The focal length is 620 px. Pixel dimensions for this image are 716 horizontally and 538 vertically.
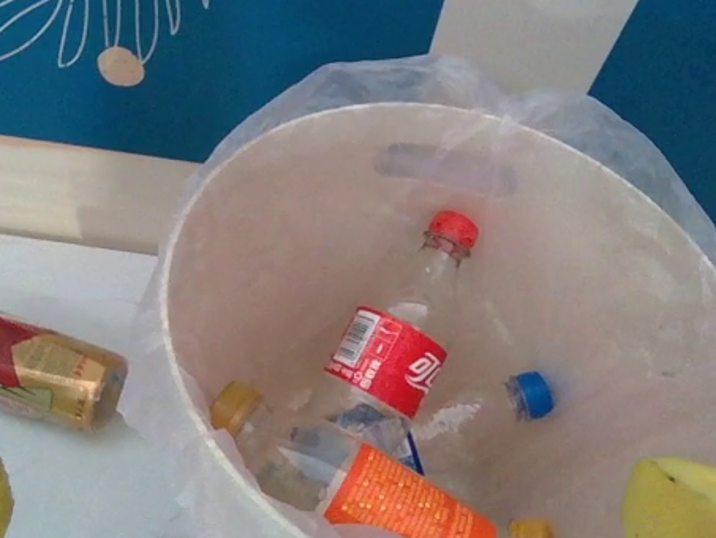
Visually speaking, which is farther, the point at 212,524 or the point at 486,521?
the point at 486,521

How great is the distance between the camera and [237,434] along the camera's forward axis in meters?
0.301

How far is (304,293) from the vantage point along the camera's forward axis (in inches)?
17.15

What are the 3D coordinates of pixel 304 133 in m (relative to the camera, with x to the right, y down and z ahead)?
(-0.029, -0.072, 0.328)

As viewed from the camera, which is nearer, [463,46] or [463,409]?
[463,409]

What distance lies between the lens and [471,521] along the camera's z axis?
294mm

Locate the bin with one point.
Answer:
(185, 358)

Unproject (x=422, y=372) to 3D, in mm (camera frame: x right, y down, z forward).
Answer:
(36, 59, 359)

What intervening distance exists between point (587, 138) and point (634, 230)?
2.19 inches

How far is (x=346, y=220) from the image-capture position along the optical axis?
40.2 centimetres

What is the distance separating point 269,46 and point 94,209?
0.257 meters

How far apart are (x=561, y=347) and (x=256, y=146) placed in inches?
9.24

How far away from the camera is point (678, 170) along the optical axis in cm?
53.0

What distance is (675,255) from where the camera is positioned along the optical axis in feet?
1.067

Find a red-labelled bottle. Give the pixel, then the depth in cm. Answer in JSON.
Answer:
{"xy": [389, 358], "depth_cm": 35.3}

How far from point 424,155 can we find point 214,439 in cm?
22.5

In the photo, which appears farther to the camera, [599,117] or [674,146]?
[674,146]

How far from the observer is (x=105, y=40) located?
44.5cm

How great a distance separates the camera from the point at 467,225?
0.396m
